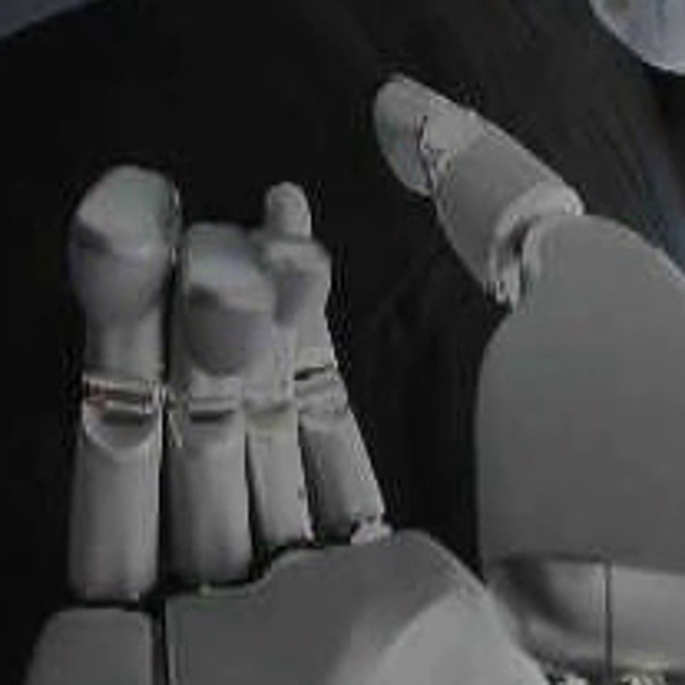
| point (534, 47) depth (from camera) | 1.31 m. |
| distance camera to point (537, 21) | 1.34 m. |
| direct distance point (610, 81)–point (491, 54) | 1.04 m. |
